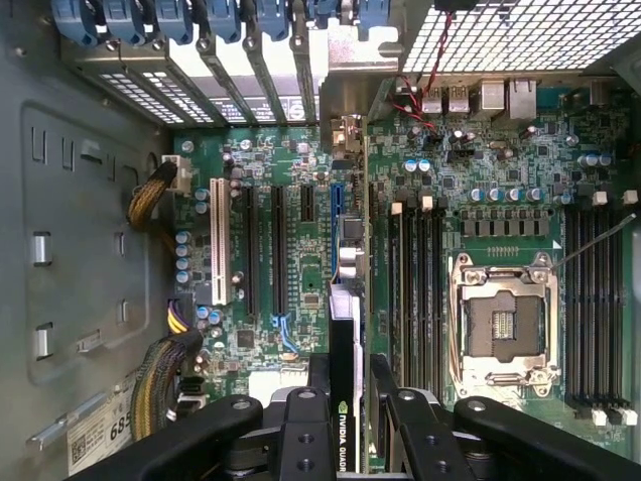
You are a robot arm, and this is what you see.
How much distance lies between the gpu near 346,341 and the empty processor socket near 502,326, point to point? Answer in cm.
around 17.6 centimeters

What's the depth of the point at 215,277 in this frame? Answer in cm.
around 26.6 centimeters

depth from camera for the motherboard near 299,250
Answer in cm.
around 27.9 centimeters

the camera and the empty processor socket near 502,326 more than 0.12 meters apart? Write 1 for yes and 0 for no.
1

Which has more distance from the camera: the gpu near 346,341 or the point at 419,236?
the point at 419,236

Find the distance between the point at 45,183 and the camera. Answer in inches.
around 6.5 inches

